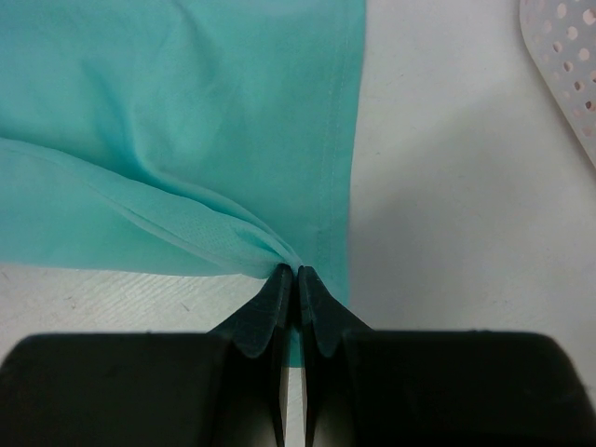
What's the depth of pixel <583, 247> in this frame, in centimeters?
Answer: 20.8
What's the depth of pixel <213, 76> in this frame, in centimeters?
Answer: 20.6
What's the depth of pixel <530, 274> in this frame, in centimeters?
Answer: 20.7
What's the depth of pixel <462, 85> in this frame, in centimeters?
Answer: 20.8
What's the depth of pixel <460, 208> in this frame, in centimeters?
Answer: 20.7
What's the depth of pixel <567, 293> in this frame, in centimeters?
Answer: 20.7
